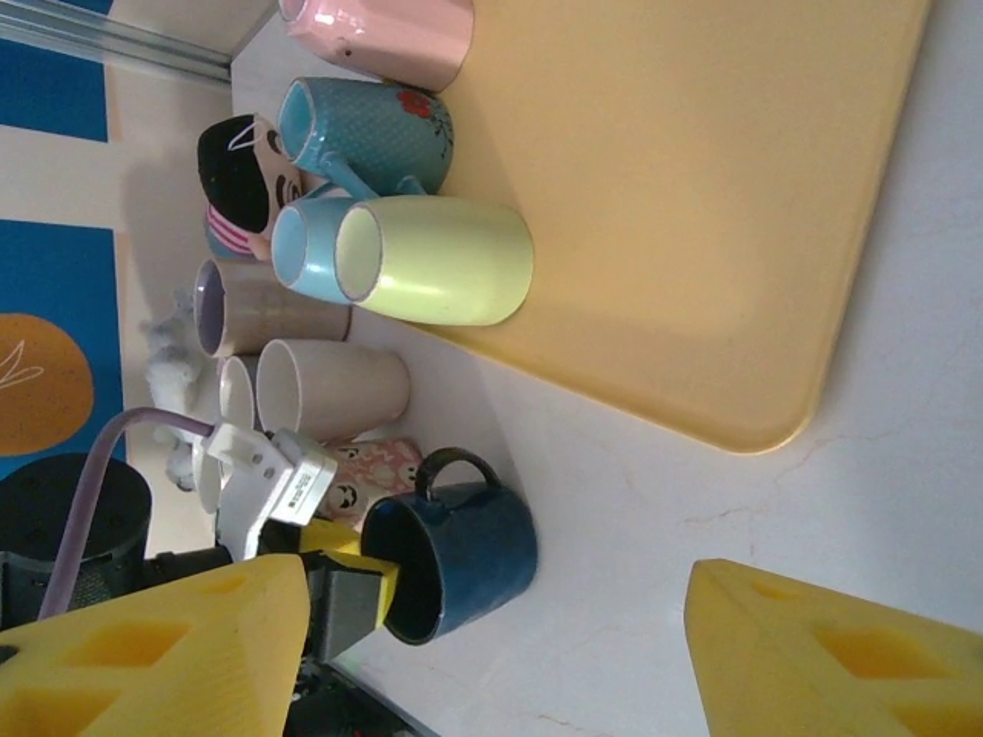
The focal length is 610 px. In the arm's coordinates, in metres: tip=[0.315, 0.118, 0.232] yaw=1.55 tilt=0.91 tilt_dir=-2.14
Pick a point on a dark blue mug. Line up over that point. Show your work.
Dark blue mug: pixel (476, 561)
Going straight down, the gripper lands at: (895, 437)
Gap right in the picture ~ -0.196 m
Gap up in the picture ~ -0.092 m
Picture right, in the arm's axes = (cos(yaw), sin(yaw)) = (cos(1.55), sin(1.55)) = (0.021, 1.000)
Picture up, in the arm's axes = (-sin(yaw), cos(yaw)) = (-1.000, 0.021)
Move = gap right * picture right + gap up * picture up = -0.196 * (0.021, 1.000) + (-0.092) * (-1.000, 0.021) = (0.088, -0.198) m
Target = tip + move = (0.315, 0.118) + (0.088, -0.198) = (0.403, -0.080) m
Length of the move = sqrt(0.088**2 + (-0.198)**2) = 0.217 m
Lined up before the move (within 0.02 m)? 0.217 >= 0.02, so no
